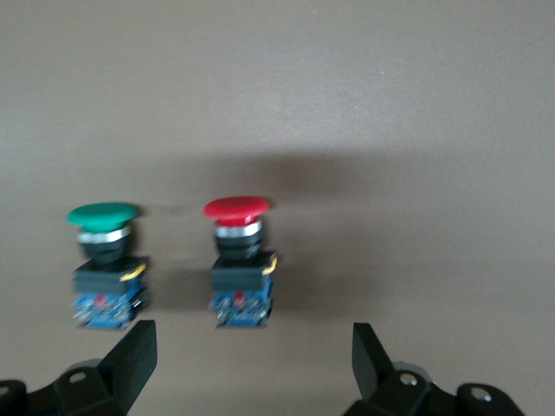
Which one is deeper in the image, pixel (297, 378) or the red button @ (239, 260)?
That would be pixel (297, 378).
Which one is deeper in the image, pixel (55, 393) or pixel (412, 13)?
That would be pixel (412, 13).
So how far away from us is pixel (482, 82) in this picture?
Around 198 mm.
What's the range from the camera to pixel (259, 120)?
Somewhere near 211 mm.
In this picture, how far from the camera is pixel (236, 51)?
The depth is 204 mm.
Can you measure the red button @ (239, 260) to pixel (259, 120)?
That's roughly 88 mm.
